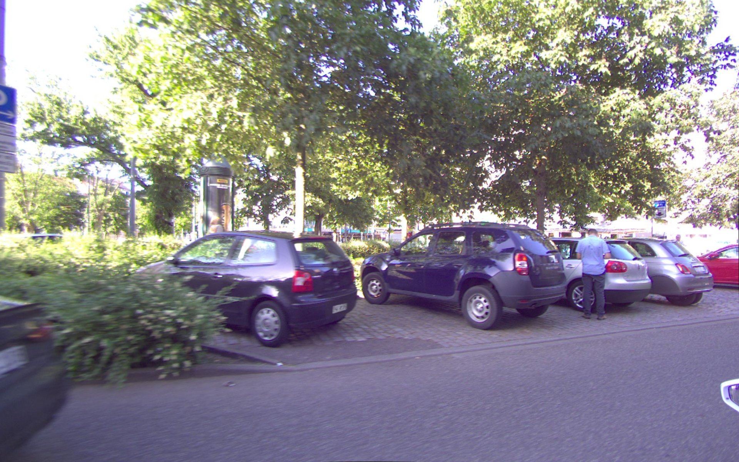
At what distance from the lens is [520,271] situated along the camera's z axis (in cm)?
574

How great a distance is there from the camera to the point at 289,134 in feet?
21.4

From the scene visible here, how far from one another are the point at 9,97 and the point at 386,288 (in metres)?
7.24

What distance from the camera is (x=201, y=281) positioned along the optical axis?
3.67 m

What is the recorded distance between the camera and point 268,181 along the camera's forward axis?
20.3m

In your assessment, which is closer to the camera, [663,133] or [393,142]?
[393,142]

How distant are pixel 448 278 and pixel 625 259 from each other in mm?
3820

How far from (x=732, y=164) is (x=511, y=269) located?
18.6m

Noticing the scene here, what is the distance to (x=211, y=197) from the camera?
56.3 feet

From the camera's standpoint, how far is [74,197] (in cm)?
7788

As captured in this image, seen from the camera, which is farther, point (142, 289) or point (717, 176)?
point (717, 176)

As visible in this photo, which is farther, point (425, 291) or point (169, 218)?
point (169, 218)

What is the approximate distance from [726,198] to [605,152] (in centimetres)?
1247

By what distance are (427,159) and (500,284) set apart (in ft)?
10.9

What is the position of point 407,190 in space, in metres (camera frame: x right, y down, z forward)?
(1.64, -1.98, 17.94)

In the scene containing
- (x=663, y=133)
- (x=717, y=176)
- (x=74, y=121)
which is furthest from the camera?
(x=74, y=121)

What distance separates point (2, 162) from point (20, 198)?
188 ft

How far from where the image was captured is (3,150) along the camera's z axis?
6.27 m

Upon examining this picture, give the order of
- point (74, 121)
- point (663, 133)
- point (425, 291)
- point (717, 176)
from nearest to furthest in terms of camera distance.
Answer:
point (425, 291) → point (663, 133) → point (717, 176) → point (74, 121)

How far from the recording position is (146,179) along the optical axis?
1418 inches

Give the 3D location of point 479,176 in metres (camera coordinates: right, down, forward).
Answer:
(3.55, -1.82, 12.60)

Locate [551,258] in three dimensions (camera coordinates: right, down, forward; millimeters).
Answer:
(2891, 381, 6111)

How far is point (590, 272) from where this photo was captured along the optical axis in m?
7.07
